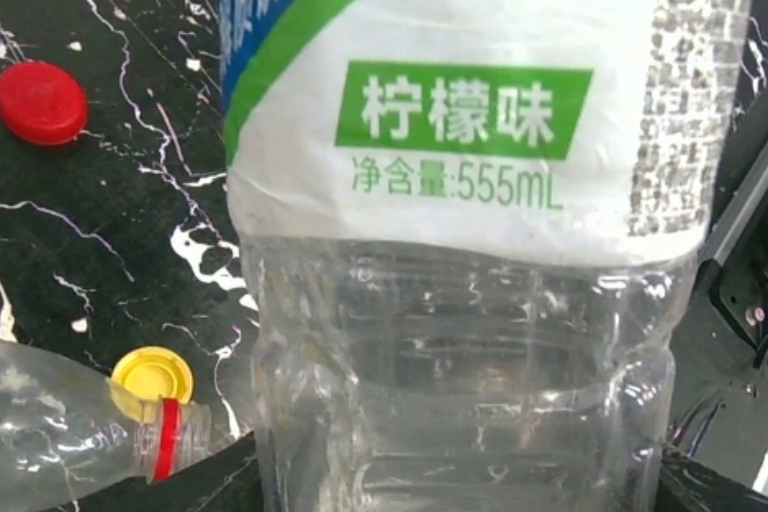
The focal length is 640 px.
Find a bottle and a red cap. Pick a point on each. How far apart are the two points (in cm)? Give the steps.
Bottle: at (38, 431), depth ≈ 20.6 cm
Red cap: at (41, 102), depth ≈ 25.9 cm
Difference in the image plane ≈ 13.2 cm
Depth difference = 25.9 - 20.6 = 5.3 cm
Distance = sqrt(difference in the image plane^2 + depth difference^2) = sqrt(13.2^2 + 5.3^2) = 14.2 cm
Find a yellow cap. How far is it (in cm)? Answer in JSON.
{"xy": [151, 372], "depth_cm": 26.8}
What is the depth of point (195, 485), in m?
0.09
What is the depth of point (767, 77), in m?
0.56
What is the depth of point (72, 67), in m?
0.28
